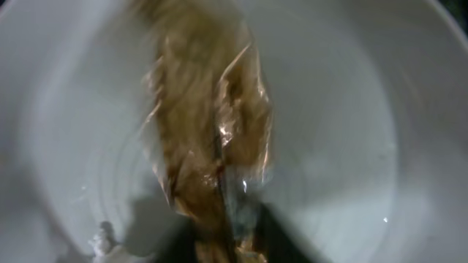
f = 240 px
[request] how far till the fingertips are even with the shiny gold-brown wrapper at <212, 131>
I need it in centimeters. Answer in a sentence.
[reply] The gripper's remaining advance to be level with the shiny gold-brown wrapper at <212, 131> is 0.8cm.
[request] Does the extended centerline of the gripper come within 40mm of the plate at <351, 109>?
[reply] Nope.
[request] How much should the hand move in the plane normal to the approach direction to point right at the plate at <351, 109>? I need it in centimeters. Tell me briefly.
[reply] Move 4.5cm right and 4.0cm up.
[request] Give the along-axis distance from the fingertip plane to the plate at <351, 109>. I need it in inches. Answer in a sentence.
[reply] In the gripper's forward direction, the gap from the tips to the plate at <351, 109> measures 0.6in.
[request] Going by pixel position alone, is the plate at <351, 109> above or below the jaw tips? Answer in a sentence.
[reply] In the picture, the plate at <351, 109> is above the jaw tips.
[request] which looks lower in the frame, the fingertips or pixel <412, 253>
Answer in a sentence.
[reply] In the frame, pixel <412, 253> appears lower than the fingertips.
